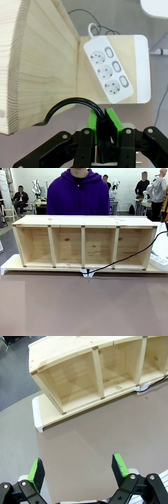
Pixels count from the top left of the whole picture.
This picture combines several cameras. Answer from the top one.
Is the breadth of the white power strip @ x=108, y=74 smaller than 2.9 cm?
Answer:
No.
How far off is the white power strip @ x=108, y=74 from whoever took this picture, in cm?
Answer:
Approximately 34.9 cm.
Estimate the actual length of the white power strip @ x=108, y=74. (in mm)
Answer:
Approximately 174 mm.
